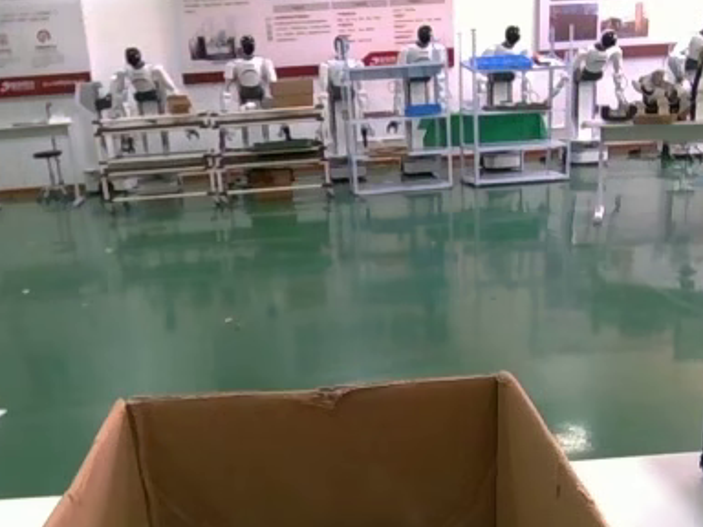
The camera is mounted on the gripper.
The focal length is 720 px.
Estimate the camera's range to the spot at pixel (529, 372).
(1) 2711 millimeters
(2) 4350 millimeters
1
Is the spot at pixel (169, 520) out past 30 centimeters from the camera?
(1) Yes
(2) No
1
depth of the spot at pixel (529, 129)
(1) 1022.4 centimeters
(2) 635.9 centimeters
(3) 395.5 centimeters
2
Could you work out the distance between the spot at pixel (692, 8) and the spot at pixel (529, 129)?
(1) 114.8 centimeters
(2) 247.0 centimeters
2
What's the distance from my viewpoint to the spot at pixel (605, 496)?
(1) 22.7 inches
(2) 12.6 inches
1
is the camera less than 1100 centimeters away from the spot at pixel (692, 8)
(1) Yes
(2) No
1
